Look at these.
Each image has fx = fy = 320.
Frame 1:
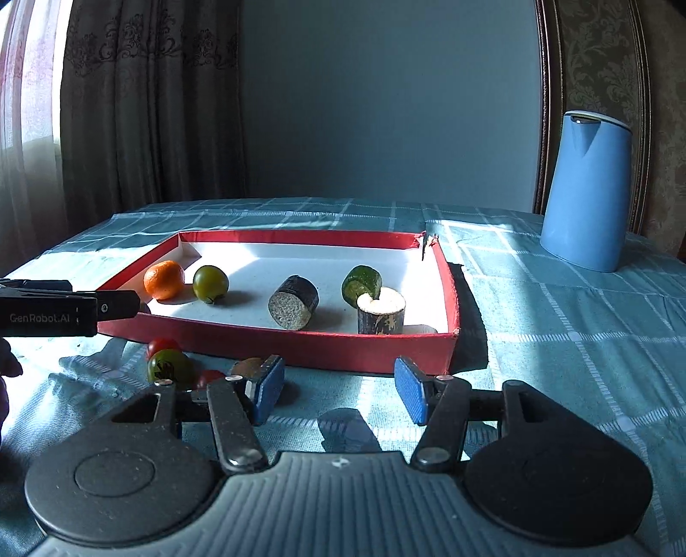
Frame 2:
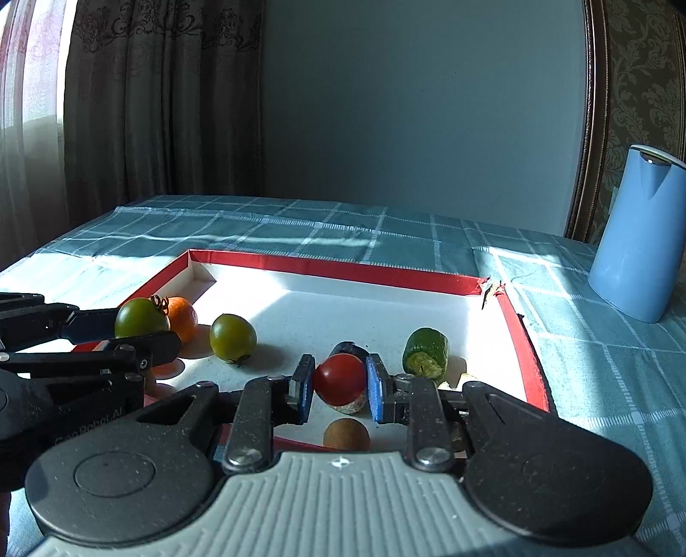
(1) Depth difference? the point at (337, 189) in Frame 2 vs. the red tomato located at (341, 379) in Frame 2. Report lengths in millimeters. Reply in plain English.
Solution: With the red tomato located at (341, 379) in Frame 2 set to zero depth, the point at (337, 189) in Frame 2 sits at 1081 mm.
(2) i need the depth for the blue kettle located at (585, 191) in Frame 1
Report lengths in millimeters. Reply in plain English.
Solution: The blue kettle located at (585, 191) in Frame 1 appears at a camera distance of 340 mm.
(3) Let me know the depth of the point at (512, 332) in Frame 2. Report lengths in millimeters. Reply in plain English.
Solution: The point at (512, 332) in Frame 2 appears at a camera distance of 227 mm.
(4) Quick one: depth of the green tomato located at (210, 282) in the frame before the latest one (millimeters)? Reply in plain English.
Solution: Along the camera's viewing axis, the green tomato located at (210, 282) in the frame before the latest one is 272 mm out.
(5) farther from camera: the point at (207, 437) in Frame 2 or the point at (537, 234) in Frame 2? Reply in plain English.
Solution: Between the point at (537, 234) in Frame 2 and the point at (207, 437) in Frame 2, the one that lies farther from the camera is the point at (537, 234) in Frame 2.
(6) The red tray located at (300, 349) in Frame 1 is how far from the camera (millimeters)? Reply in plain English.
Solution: The camera's distance to the red tray located at (300, 349) in Frame 1 comes out to 200 mm.
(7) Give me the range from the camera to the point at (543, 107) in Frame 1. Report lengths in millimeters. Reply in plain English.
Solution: From where the picture was taken, the point at (543, 107) in Frame 1 is about 710 mm away.
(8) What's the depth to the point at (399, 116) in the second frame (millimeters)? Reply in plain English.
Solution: The point at (399, 116) in the second frame is at a depth of 979 mm.
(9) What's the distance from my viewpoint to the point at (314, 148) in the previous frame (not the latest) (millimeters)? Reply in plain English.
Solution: The image puts the point at (314, 148) in the previous frame (not the latest) at a depth of 1200 mm.
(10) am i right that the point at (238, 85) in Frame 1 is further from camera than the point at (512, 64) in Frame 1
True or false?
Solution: true
